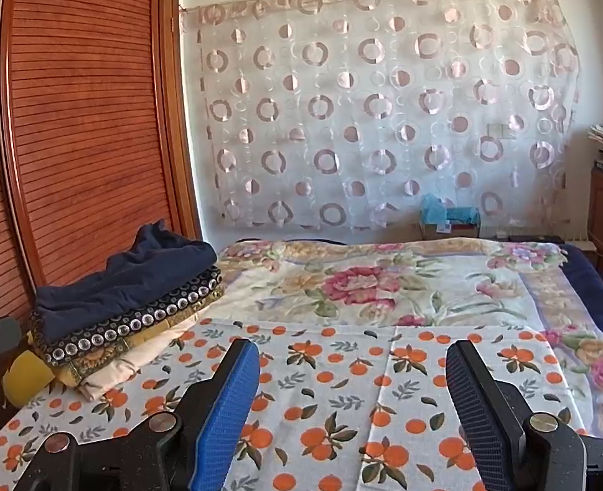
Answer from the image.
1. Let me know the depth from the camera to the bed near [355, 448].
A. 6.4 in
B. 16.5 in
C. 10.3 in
C.
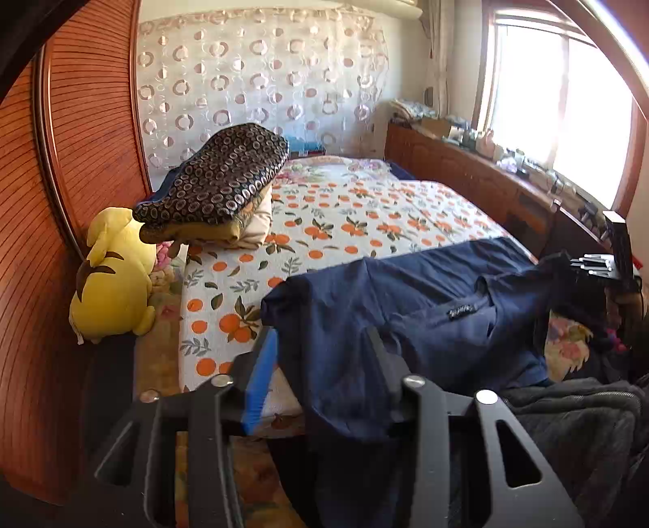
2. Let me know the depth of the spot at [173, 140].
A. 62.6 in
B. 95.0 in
A.
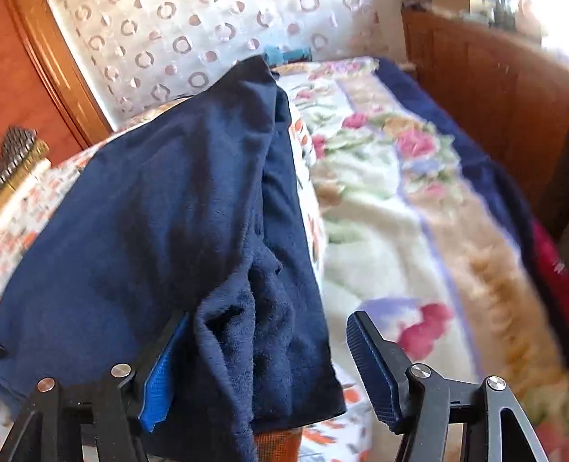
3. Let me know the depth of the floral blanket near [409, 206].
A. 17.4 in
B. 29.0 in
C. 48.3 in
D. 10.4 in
A.
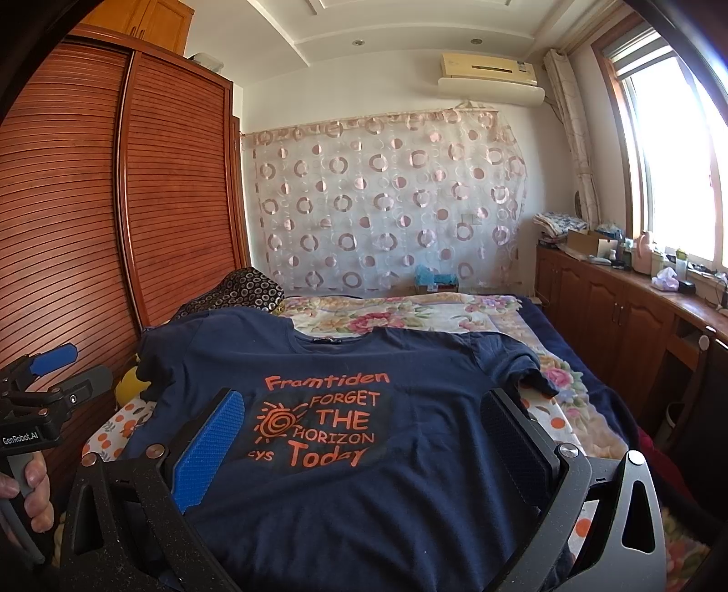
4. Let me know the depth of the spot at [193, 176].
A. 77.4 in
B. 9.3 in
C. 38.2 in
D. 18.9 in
C.
